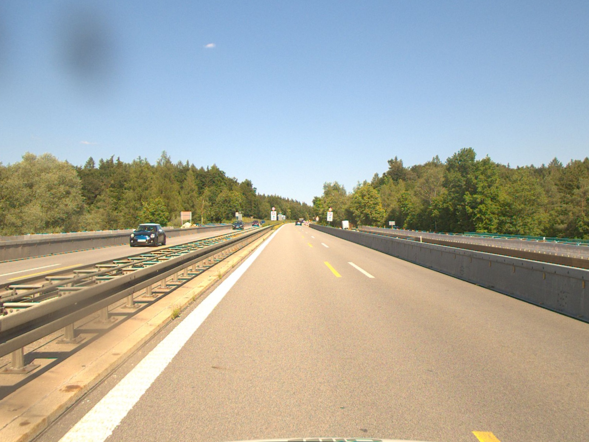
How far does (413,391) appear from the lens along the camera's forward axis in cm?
532

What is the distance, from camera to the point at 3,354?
4495 millimetres

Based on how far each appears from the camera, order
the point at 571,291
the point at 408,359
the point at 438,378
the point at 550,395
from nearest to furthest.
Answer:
the point at 550,395 → the point at 438,378 → the point at 408,359 → the point at 571,291

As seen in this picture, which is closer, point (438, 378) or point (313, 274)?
point (438, 378)

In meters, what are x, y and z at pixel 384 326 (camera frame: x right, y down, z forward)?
(1.29, 1.44, 8.55)

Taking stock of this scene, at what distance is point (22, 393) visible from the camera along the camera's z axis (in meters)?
4.78

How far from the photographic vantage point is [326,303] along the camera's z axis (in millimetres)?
10647

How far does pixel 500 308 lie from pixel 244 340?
5.22m

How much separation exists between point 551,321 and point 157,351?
5987mm

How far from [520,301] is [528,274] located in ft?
2.70

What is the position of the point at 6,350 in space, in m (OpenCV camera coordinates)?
(-2.21, 0.95, 4.59)

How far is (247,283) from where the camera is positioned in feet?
45.6

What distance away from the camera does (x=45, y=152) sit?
64.5 metres

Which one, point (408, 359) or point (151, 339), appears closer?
point (408, 359)

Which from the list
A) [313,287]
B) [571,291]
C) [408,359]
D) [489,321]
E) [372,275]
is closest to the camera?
[408,359]

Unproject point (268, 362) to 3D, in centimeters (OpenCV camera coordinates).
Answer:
(-27, 141, 623)

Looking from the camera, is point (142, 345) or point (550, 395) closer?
point (550, 395)

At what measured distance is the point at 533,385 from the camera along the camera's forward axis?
5.57 meters

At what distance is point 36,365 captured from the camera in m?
5.70

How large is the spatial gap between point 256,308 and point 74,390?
5.21m

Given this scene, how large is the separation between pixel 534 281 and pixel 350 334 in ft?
17.7

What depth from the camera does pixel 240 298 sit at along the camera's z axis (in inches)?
442

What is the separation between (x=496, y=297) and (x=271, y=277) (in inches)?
225
